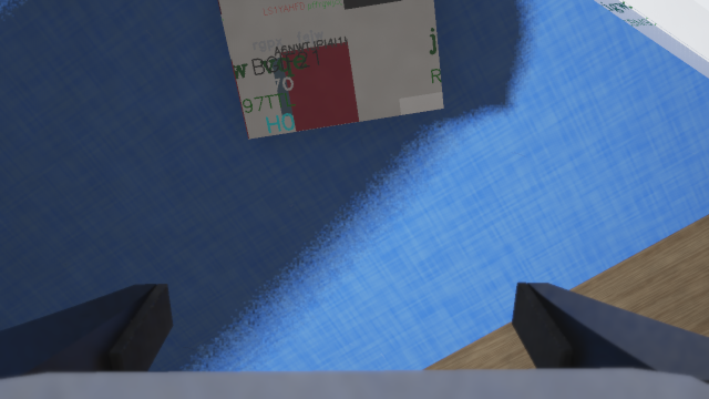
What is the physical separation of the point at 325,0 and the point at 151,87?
0.477 feet

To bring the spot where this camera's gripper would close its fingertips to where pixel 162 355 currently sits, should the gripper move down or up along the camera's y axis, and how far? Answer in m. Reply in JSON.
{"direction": "down", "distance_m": 0.115}

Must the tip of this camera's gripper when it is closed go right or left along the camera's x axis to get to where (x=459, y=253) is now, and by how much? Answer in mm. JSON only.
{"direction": "right", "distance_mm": 92}

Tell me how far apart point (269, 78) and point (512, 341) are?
1310 millimetres

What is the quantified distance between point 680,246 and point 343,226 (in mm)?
1329

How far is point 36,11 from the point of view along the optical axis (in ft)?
1.15

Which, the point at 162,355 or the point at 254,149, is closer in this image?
the point at 254,149

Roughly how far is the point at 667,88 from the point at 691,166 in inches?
2.85

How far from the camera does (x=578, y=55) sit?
1.241ft

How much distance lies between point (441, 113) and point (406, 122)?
0.093ft

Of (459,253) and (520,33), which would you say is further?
(459,253)

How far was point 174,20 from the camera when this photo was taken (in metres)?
0.36

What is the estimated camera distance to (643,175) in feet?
1.35

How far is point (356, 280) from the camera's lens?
43.0 cm

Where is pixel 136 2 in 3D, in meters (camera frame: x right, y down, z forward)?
(-0.155, -0.140, 0.353)

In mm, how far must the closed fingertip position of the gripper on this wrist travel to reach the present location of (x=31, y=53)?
360

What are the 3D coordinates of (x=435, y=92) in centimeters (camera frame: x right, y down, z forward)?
(6.0, -7.8, 36.4)

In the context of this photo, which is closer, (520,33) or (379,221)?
(520,33)

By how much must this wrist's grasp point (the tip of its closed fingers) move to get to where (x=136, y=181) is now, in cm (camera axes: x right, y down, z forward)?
(-17.0, -3.9, 27.6)

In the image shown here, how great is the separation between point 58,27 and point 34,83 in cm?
4.6

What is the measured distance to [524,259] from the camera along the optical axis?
43.1 cm

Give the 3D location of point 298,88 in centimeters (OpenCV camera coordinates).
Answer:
(-4.0, -8.0, 35.8)

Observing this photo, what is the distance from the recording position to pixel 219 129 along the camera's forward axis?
38.3 cm

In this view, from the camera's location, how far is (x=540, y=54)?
0.38 m

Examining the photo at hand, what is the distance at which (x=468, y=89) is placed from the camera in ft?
1.25
